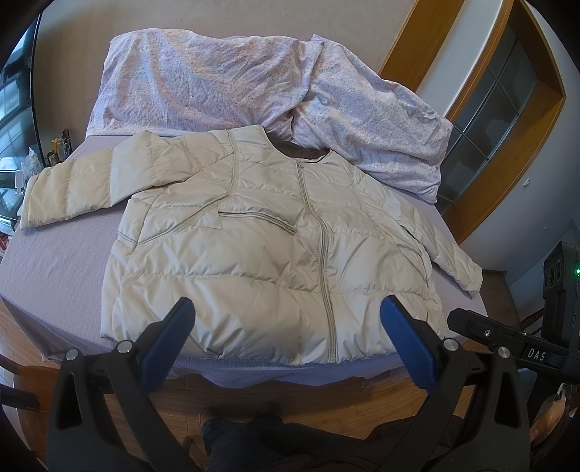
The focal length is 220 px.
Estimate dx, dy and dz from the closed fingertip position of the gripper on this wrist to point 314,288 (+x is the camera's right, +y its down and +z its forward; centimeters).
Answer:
(3.5, 3.6, 16.7)

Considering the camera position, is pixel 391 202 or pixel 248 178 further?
pixel 391 202

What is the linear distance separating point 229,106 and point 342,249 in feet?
1.393

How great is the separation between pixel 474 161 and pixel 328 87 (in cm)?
145.8

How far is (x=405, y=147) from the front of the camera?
1.939 feet

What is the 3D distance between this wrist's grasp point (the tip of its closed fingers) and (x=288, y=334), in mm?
115

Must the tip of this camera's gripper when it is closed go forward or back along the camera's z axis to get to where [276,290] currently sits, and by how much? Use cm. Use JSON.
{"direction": "forward", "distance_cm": 11.8}

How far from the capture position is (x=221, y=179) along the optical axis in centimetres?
37.6

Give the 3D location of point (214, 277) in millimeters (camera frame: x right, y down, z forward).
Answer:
(-78, 43, 221)

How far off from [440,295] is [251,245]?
0.466m

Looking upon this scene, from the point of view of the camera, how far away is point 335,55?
46.8cm

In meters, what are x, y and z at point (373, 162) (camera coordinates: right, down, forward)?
(0.263, -0.231, 0.635)

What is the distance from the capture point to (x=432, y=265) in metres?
0.494

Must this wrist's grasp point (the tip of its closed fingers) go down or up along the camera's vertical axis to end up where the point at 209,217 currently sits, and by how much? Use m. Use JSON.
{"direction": "up", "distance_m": 0.060}

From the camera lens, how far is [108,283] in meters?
0.191

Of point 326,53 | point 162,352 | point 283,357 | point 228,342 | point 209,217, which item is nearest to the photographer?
point 162,352

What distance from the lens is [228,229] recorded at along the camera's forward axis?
0.265 meters

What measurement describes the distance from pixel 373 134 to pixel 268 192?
0.409 metres

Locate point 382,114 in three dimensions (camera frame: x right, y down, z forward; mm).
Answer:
(271, -352, 535)

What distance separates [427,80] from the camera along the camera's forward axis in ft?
1.790

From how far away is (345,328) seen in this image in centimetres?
25.8

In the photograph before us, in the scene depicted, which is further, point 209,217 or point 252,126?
point 252,126

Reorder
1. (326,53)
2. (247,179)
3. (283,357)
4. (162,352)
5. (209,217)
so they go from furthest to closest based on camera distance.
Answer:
(326,53)
(247,179)
(209,217)
(283,357)
(162,352)

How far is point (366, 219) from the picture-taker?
1.411 feet

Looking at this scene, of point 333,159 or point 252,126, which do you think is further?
point 333,159

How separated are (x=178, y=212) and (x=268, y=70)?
43.6 centimetres

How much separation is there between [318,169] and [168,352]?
52.6cm
